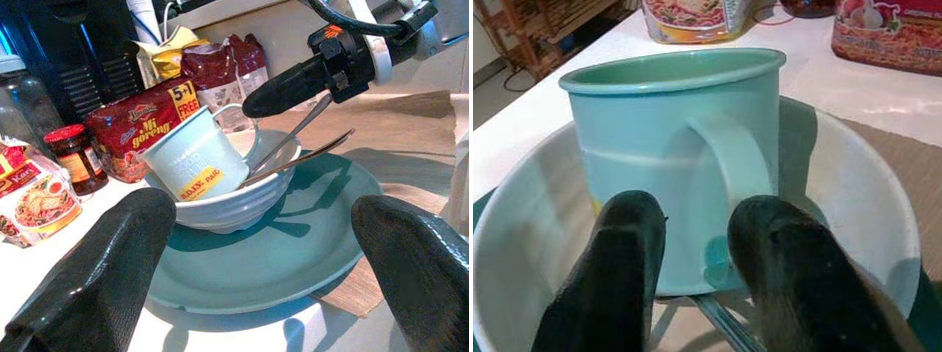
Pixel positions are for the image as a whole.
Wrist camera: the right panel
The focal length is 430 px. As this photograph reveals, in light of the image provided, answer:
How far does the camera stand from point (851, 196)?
17.2cm

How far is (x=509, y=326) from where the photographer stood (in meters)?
0.137

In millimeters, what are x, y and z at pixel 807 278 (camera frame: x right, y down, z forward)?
(15, 16, 68)

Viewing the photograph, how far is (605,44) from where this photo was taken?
409 mm

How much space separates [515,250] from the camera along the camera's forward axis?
0.536 ft

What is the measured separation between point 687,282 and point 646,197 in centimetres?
5.4

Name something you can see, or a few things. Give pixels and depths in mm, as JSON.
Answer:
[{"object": "satin pale-green mug", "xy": [676, 157], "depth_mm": 137}]

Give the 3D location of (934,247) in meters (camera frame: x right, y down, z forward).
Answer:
(0.103, 0.033, 0.205)

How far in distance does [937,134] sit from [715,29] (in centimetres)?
19.2

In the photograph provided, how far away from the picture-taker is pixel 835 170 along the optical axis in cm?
18.1

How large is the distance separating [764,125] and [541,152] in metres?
0.099

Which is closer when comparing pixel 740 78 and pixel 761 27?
pixel 740 78

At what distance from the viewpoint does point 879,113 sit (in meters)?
0.292

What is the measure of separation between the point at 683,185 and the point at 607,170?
0.027 meters

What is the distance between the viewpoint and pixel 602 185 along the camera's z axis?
0.149m

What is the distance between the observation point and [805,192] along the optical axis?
7.63 inches

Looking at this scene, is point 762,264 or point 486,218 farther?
point 486,218

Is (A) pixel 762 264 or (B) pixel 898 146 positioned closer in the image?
(A) pixel 762 264
